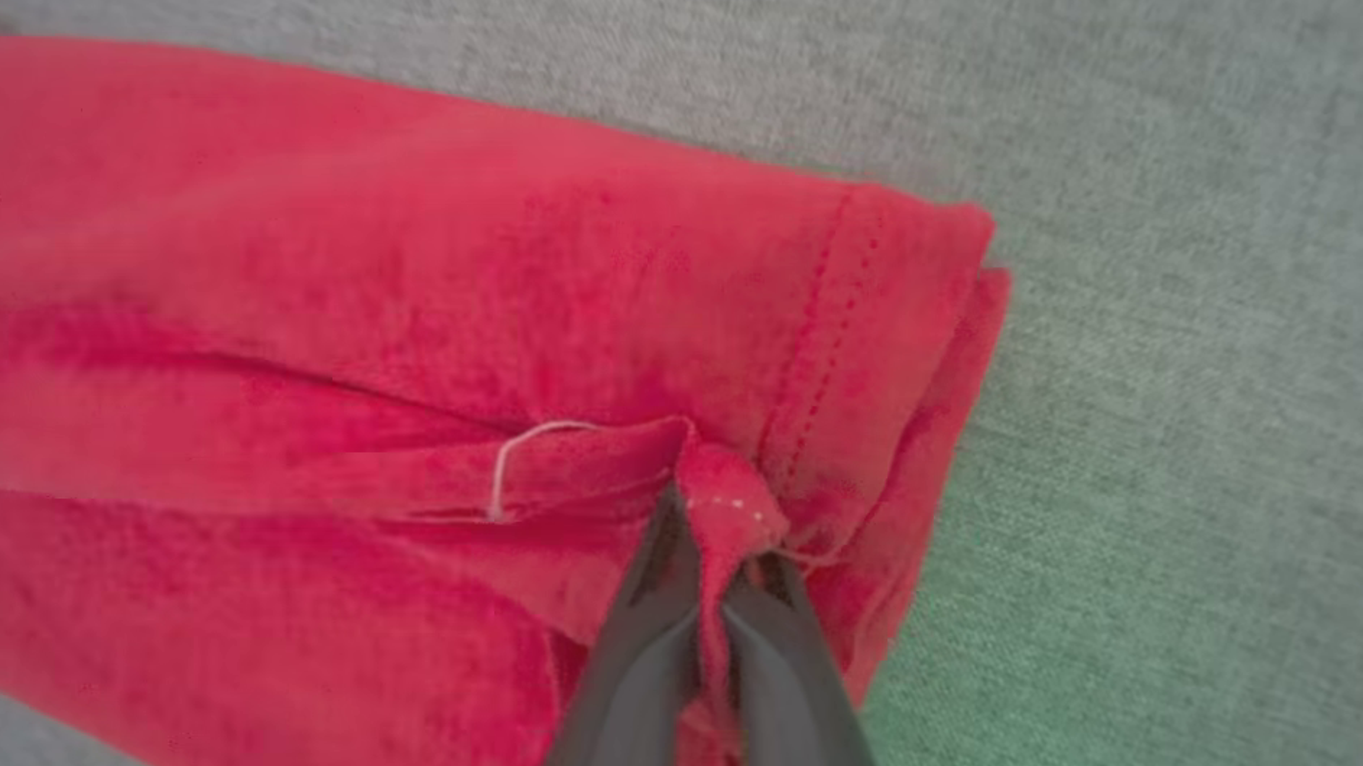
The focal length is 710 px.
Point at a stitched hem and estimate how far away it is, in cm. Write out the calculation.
Pixel: (831, 330)
Endpoints: (813, 565), (919, 230)
Size in pixels = √((919 - 813)² + (565 - 230)²) = 351 px
Real size ≈ 4.6 cm
Depth = focal length · real size / size in pixels = 710 · 4.6 / 351 = 9.3 cm
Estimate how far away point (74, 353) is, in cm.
11.4
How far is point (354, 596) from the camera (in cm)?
11.4
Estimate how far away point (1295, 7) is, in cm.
10.3
